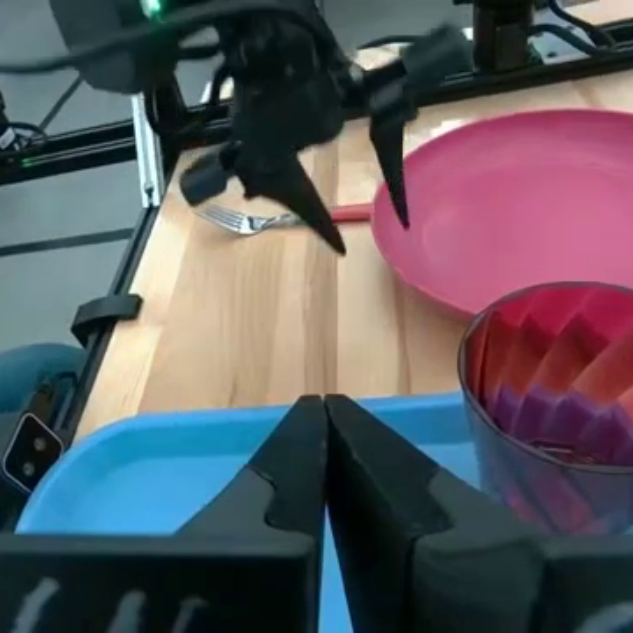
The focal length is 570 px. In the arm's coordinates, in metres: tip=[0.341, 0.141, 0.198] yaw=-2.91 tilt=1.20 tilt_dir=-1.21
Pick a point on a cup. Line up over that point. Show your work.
Cup: pixel (596, 378)
Going straight down, the gripper lands: below the picture
Offset right in the picture ≈ 0.099 m
Offset up in the picture ≈ 0.093 m
Picture right, in the arm's axes = (cos(yaw), sin(yaw)) = (cos(-2.91), sin(-2.91)) = (-0.973, -0.230)
Picture up, in the arm's axes = (-sin(yaw), cos(yaw)) = (0.230, -0.973)
Move = offset right × picture right + offset up × picture up = 0.099 × (-0.973, -0.230) + 0.093 × (0.230, -0.973) = (-0.075, -0.113) m
Goal = tip + move = (0.341, 0.141) + (-0.075, -0.113) = (0.266, 0.028) m
Distance to move = √((-0.075)² + (-0.113)²) = 0.136 m
Already lined up (within 0.02 m)? 0.136 ≥ 0.02, so no
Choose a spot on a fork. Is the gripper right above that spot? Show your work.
Fork: pixel (259, 224)
Going straight down, the gripper lands: below the picture
Offset right in the picture ≈ -0.073 m
Offset up in the picture ≈ 0.369 m
Picture right, in the arm's axes = (cos(yaw), sin(yaw)) = (cos(-2.91), sin(-2.91)) = (-0.973, -0.230)
Picture up, in the arm's axes = (-sin(yaw), cos(yaw)) = (0.230, -0.973)
Move = offset right × picture right + offset up × picture up = -0.073 × (-0.973, -0.230) + 0.369 × (0.230, -0.973) = (0.156, -0.342) m
Goal = tip + move = (0.341, 0.141) + (0.156, -0.342) = (0.497, -0.201) m
Distance to move = √(0.156² + (-0.342)²) = 0.376 m
Lined up (within 0.02 m)? 0.376 ≥ 0.02, so no
